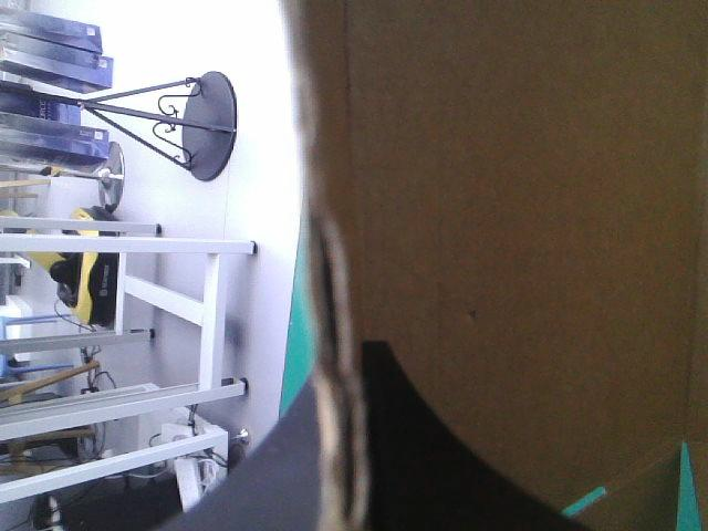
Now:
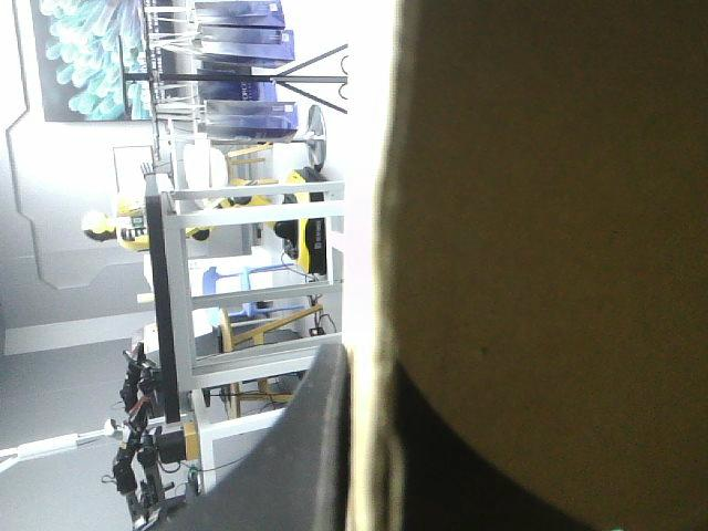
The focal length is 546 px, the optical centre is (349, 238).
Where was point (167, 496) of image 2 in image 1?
out of view
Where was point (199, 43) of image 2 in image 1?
[2, 49]
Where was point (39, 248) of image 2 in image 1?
out of view
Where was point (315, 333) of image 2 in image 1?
[89, 392]
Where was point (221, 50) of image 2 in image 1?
[25, 61]
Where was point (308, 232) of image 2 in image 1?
[92, 277]
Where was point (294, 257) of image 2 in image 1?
[72, 304]
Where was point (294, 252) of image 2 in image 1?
[73, 299]
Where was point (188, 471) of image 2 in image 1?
out of view
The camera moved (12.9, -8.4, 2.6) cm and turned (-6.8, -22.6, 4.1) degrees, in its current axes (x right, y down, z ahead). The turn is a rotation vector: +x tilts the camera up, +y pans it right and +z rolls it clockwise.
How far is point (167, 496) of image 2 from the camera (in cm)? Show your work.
In image 1: out of view, so can't triangulate
Depth by eye ≈ 202.0 cm
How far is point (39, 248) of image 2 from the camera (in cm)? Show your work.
In image 1: out of view, so can't triangulate
Depth by eye ≈ 518.8 cm
